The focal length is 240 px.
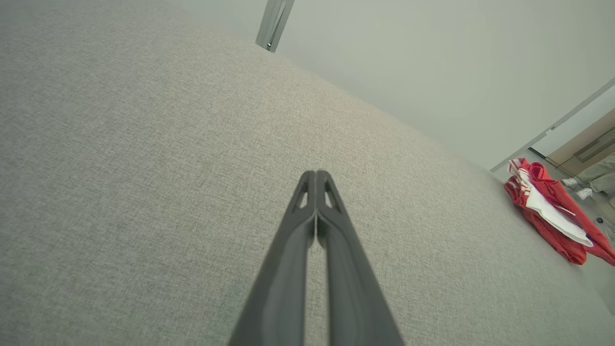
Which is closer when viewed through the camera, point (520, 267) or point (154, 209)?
point (154, 209)

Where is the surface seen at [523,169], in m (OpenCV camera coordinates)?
(0.439, 0.008, 0.465)

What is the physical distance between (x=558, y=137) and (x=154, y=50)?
13.544ft

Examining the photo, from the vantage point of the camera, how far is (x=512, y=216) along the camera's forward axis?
0.39 m

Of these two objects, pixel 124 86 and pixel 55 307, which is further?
pixel 124 86

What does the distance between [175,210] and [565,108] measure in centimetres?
109.6

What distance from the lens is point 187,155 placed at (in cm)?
18.4

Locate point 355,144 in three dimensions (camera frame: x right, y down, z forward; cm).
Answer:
(6.0, -2.7, 29.7)

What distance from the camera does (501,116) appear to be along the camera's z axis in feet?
2.49

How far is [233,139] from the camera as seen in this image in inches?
8.45

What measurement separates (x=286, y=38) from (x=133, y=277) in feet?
2.26

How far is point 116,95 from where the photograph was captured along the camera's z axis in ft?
0.62

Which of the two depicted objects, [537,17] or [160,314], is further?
[537,17]

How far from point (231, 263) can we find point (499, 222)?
389 mm

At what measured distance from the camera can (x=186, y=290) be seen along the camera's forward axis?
0.458 feet

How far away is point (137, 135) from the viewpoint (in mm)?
177

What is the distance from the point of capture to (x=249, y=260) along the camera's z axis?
162mm
